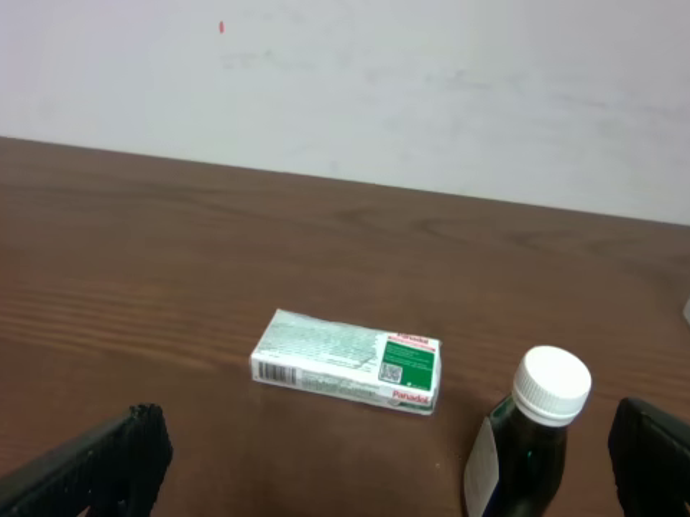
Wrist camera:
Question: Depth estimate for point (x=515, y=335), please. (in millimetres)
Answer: The distance from the camera to point (x=515, y=335) is 382 millimetres.

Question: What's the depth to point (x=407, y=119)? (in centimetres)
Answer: Along the camera's viewing axis, point (x=407, y=119) is 57 centimetres out.

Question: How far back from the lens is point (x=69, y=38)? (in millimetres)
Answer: Relative to the camera, point (x=69, y=38) sits at a depth of 576 millimetres.

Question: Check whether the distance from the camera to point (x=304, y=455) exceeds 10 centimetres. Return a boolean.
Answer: true

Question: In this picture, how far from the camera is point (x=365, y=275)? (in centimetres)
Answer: Measured from the camera, point (x=365, y=275) is 44 centimetres away.

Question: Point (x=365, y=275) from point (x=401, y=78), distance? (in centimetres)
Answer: A straight line from point (x=365, y=275) to point (x=401, y=78) would be 26 centimetres long.

